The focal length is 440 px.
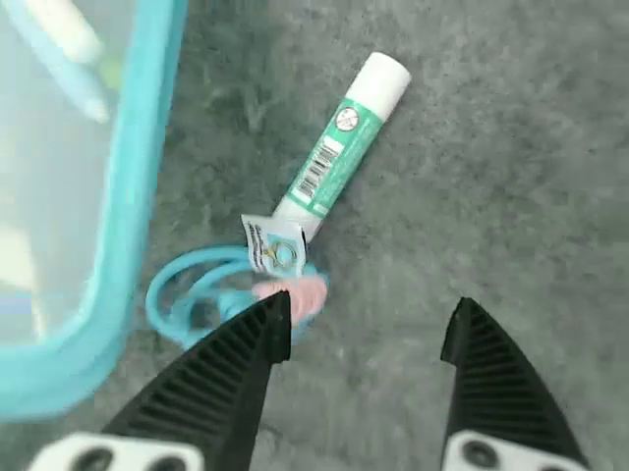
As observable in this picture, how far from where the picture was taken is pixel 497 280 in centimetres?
21.3

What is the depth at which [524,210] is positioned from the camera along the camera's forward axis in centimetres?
21.0

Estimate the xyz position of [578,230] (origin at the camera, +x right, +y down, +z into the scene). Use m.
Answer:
(0.121, -0.003, 0.212)

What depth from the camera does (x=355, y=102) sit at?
187 millimetres

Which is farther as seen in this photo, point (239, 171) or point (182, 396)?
point (239, 171)

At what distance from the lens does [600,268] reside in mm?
214

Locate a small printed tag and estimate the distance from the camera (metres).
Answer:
(276, 246), 0.192 metres

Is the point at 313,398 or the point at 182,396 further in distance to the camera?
the point at 313,398

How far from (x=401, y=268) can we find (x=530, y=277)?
6.2 cm

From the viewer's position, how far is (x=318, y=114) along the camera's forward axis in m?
0.20

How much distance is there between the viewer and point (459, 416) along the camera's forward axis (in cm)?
8.6

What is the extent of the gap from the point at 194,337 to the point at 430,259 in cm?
11.8

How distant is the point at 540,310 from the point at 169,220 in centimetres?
18.2

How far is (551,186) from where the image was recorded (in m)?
0.21

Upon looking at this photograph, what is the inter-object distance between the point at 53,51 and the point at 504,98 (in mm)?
202

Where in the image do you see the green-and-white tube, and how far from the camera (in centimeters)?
[339,158], 18.9 centimeters

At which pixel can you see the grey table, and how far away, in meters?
(521, 137), 0.207 meters

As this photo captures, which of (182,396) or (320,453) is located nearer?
(182,396)

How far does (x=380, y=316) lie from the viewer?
0.21 meters

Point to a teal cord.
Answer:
(178, 295)

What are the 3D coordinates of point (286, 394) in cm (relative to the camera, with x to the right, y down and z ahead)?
(-1.8, 7.7, 21.6)
